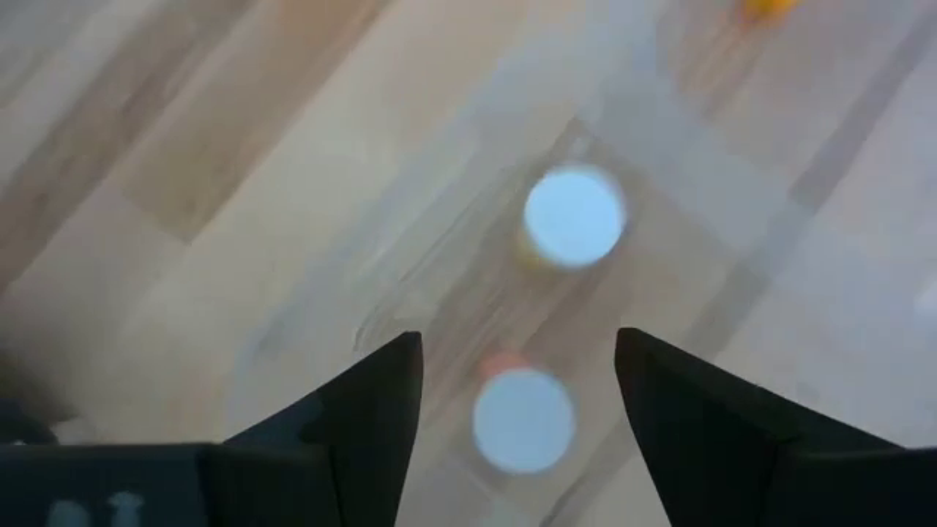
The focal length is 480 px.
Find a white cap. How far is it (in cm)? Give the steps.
Pixel: (524, 416)
Edge pixels: (524, 369), (524, 473)
Size in pixels = 473 - 369 = 104 px
True size ~ 2.7 cm
Distance from the camera = focal length * true size / size in pixels = 480 * 2.7 / 104 = 12.5 cm
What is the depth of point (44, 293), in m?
0.187
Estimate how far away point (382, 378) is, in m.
0.079
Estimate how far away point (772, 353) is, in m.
0.193
